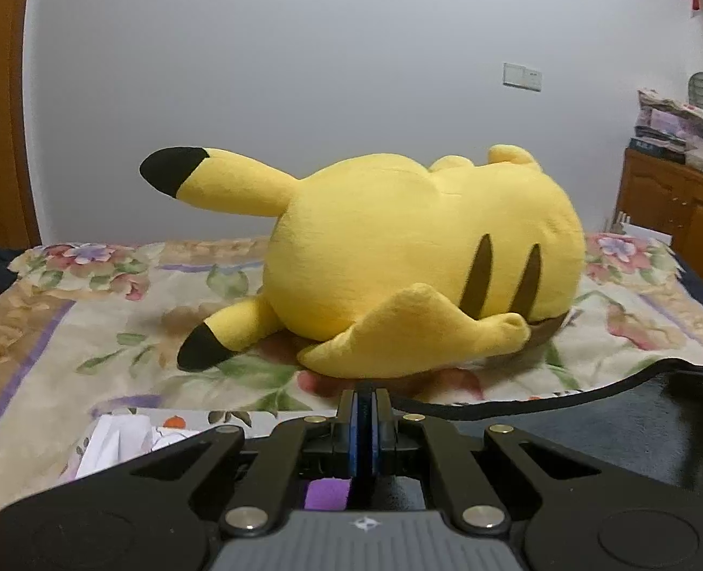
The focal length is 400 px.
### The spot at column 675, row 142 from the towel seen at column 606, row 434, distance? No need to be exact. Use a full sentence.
The real-world distance between the spot at column 675, row 142 and the towel seen at column 606, row 434 is approximately 167 centimeters.

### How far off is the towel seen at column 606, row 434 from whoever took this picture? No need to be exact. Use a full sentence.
Measured from the camera, the towel seen at column 606, row 434 is 19 centimeters away.

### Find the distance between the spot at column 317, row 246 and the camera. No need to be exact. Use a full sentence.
The distance from the camera to the spot at column 317, row 246 is 38 centimeters.

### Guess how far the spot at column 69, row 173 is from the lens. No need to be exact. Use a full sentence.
The z-distance from the camera to the spot at column 69, row 173 is 129 centimeters.

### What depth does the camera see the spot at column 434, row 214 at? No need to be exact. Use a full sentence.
Measured from the camera, the spot at column 434, row 214 is 41 centimeters away.

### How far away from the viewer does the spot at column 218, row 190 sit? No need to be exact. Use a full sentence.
From the lens, the spot at column 218, row 190 is about 38 centimeters away.

